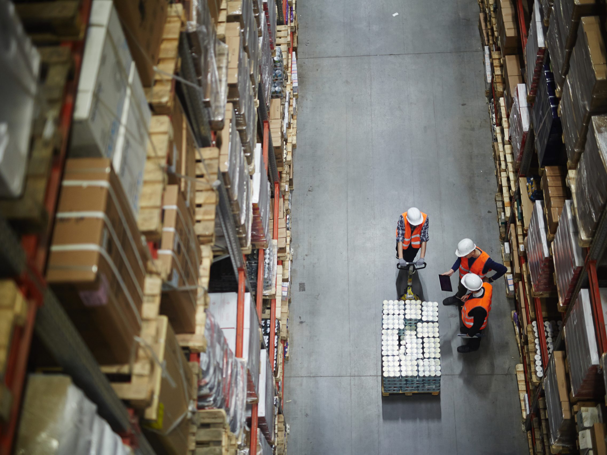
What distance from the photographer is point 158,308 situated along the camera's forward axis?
3520 mm

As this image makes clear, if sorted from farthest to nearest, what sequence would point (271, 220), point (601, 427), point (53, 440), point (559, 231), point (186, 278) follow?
point (271, 220) → point (559, 231) → point (601, 427) → point (186, 278) → point (53, 440)

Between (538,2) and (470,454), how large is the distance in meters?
6.43

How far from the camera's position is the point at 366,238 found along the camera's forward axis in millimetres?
10681

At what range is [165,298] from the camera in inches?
159

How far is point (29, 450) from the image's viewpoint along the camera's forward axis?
7.60 ft

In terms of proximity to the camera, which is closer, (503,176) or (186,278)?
(186,278)

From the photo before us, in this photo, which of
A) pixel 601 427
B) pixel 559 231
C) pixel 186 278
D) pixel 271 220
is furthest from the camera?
pixel 271 220

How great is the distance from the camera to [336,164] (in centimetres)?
1158

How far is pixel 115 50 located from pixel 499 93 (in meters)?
9.33

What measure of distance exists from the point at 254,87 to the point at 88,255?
5210 mm

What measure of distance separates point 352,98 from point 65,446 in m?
10.7

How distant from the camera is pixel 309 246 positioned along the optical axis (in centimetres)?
1072

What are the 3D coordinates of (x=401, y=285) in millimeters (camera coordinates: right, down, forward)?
(1602, 951, 10071)

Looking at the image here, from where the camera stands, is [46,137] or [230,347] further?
[230,347]

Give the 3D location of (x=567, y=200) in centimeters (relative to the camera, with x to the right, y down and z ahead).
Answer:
(304, -32, 714)

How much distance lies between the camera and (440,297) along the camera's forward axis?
32.7 ft

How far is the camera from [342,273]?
10.4 metres

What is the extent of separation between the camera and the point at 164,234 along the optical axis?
3.82 metres

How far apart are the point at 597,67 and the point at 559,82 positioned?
1.56 m

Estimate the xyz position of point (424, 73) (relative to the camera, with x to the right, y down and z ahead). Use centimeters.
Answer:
(247, -315, 1261)

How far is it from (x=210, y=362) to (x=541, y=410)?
5.23m

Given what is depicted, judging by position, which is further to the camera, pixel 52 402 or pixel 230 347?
pixel 230 347
